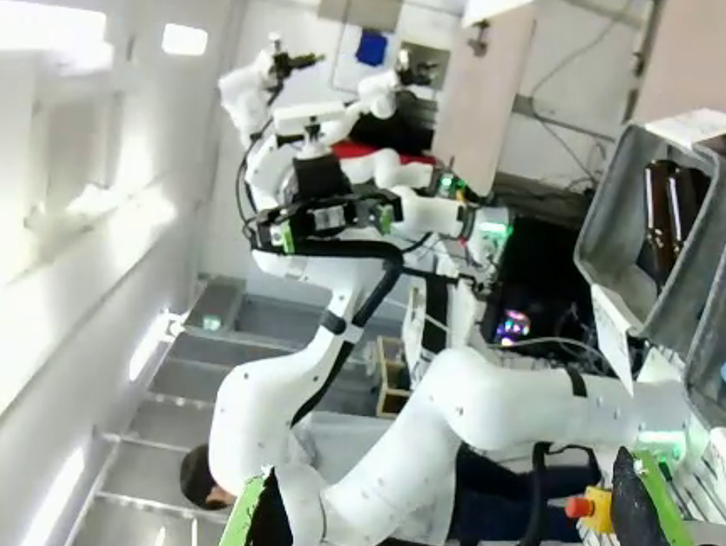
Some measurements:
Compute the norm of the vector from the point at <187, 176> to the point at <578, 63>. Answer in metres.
about 3.14 m
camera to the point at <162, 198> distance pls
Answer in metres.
about 3.99 m
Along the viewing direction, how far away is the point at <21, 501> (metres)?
about 2.45 m
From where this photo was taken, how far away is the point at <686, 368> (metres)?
about 0.54 m
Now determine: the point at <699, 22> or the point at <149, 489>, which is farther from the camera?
the point at <149, 489>
